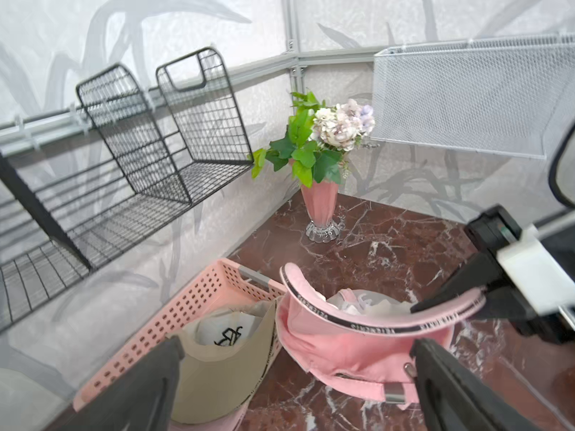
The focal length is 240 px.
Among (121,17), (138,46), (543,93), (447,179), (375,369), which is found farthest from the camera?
(447,179)

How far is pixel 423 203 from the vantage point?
0.737 m

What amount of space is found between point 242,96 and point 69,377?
0.659 meters

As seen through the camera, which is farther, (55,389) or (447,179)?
(447,179)

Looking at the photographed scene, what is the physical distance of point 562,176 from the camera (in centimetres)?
52.0

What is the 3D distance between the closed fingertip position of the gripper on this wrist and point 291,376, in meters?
0.378

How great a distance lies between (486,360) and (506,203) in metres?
0.417

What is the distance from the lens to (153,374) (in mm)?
80

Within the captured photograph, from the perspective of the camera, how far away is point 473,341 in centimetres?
40.8

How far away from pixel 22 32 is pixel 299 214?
61.9 centimetres

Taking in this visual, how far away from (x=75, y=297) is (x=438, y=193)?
0.878 meters

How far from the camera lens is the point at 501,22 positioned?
46.3 centimetres

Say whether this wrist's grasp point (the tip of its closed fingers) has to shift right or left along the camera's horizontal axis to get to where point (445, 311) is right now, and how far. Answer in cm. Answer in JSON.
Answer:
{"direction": "right", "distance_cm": 10.5}

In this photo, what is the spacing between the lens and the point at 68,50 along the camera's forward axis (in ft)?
1.192

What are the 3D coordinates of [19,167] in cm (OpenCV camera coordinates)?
(-37.0, -6.3, 34.8)

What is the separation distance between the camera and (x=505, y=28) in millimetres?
464

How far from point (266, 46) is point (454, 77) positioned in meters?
0.474

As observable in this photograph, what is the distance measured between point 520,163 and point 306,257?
0.552 meters

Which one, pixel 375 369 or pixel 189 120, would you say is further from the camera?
pixel 189 120

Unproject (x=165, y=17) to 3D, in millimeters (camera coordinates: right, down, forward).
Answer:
(-225, -343, 454)

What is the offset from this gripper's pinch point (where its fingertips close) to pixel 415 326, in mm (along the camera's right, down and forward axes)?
(80, 18, 60)

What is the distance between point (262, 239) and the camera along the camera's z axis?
697 millimetres

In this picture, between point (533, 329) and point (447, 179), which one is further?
point (447, 179)

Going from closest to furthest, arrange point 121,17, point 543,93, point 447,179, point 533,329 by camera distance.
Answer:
point 533,329, point 121,17, point 543,93, point 447,179

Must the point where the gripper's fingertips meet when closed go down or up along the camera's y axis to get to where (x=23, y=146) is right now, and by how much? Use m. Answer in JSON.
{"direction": "up", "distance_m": 0.133}

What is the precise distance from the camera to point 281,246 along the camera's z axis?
2.168 ft

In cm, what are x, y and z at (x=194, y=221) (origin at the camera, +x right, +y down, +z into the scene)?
(-22.7, 1.3, 60.3)
